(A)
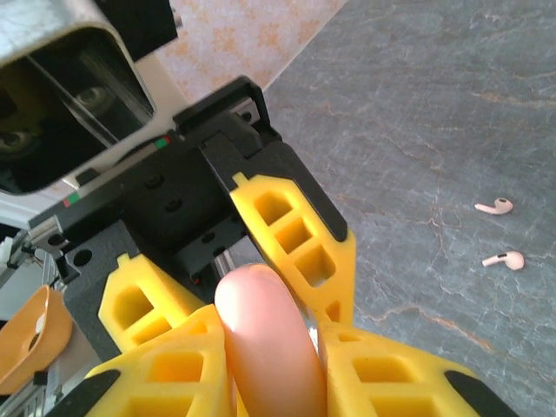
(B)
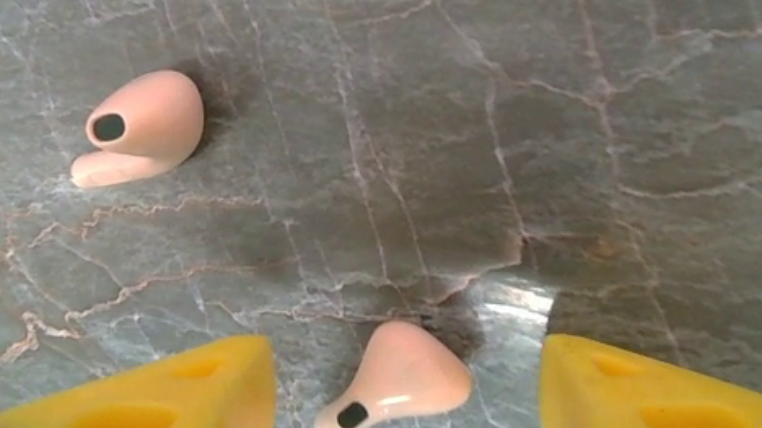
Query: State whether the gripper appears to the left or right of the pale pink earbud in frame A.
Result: Left.
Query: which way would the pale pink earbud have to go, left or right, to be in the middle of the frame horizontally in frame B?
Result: Right.
